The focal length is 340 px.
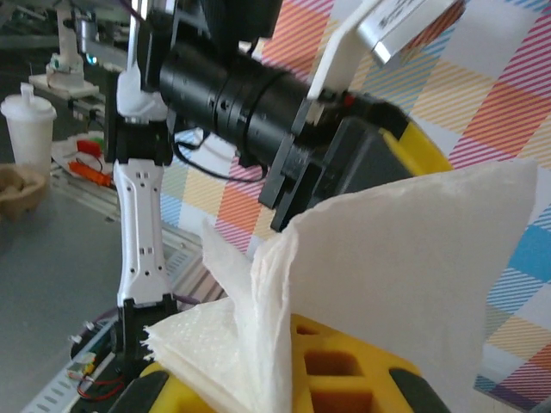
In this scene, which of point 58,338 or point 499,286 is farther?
point 499,286

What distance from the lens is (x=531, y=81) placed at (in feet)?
1.531

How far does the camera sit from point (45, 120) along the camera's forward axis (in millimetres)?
665

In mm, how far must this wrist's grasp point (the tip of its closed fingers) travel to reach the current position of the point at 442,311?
60

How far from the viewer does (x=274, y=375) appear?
62 mm

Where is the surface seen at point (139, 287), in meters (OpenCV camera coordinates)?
(-0.168, 0.102, 0.427)

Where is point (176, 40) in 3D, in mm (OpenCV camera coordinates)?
(-59, -104, 209)

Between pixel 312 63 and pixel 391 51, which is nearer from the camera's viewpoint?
pixel 391 51

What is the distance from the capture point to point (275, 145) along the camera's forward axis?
0.621 ft

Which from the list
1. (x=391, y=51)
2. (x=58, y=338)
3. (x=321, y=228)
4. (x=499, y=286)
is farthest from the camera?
(x=499, y=286)

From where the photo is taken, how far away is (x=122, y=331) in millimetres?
409

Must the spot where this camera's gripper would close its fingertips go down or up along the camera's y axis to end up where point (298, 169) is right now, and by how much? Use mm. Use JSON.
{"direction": "up", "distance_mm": 53}

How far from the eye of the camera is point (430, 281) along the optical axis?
10.9 cm

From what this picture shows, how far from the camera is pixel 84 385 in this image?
462mm

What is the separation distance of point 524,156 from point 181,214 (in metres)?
0.654

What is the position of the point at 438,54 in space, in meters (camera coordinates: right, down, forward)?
(0.243, -0.222, 0.487)

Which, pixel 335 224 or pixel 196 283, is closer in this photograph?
pixel 335 224

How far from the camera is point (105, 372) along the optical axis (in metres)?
0.483

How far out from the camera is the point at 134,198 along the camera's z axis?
0.445m

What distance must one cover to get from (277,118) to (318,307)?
12.1 centimetres

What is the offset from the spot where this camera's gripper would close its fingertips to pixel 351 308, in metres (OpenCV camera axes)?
(0.022, -0.006, 0.006)

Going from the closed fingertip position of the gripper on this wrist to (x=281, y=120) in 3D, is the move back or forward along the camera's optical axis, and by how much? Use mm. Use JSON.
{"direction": "forward", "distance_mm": 93}

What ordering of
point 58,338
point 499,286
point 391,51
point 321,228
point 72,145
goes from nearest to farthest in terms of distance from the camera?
point 321,228
point 391,51
point 58,338
point 499,286
point 72,145

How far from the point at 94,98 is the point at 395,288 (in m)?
1.319

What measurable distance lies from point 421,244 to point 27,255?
70.6 cm

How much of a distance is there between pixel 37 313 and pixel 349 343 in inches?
24.09

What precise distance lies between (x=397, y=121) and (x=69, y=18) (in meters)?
0.839
